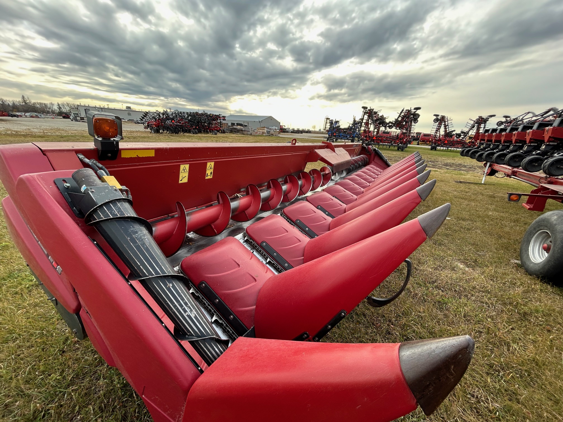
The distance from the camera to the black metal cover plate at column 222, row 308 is 1.6 metres.
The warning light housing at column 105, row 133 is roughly 0.2 metres across.
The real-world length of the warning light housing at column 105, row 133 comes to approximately 0.3 metres.
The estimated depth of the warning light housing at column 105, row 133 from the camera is 1.6 metres.
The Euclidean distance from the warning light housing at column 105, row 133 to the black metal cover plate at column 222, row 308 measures 1.2 metres.
